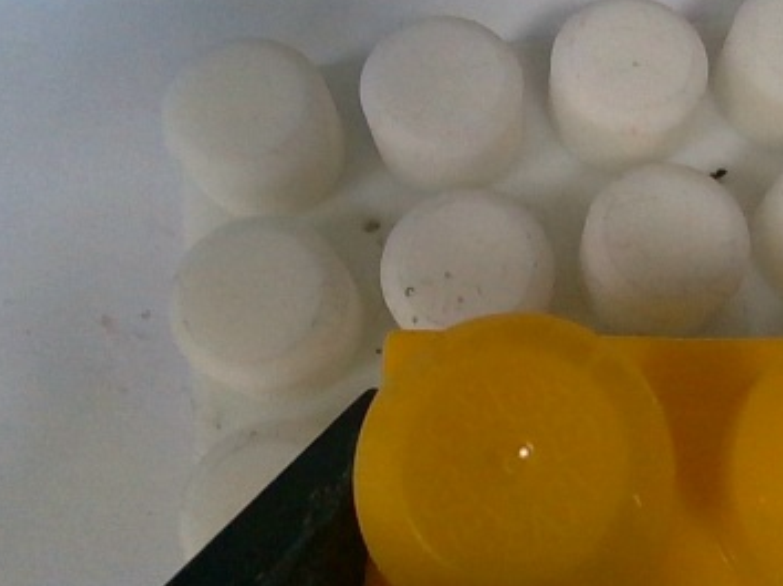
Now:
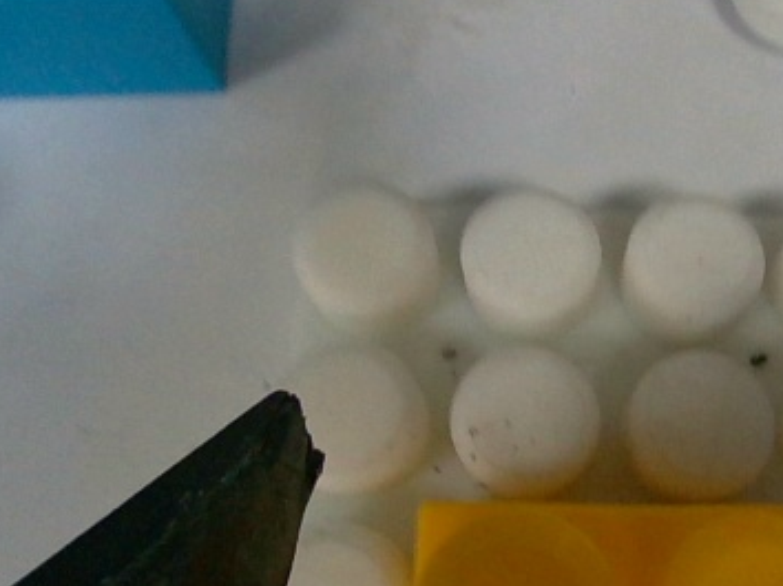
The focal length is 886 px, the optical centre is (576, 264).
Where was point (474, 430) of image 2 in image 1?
[411, 289]
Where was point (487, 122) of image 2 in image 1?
out of view
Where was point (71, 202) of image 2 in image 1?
out of view
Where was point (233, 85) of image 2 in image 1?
out of view
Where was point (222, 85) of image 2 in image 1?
out of view
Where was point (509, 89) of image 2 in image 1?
out of view
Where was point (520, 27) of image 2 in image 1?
out of view
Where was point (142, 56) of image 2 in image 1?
out of view
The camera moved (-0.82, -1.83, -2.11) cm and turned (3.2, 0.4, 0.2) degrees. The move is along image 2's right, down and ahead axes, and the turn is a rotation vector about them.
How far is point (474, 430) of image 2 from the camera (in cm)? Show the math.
Match in image 1: (411, 289)
Lens distortion: small
With the camera's turn undone = (411, 289) rotated by (-3.2, -0.4, -0.2) degrees = (404, 339)
Parallax in y = 339 - 430 = -91 px
Pixels from centre = 339 - 264 = 75 px
Depth = (focal length * move down - pixels from centre * move ahead) / parallax = (886 * (-1.83) - 75 * (-2.11)) / (-91) = (-1621.38 - (-158.25)) / (-91) = -1463.13 / (-91) = 16.1 cm
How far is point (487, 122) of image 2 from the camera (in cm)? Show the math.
Match in image 1: out of view, so can't triangulate
Depth ~ 20.3 cm
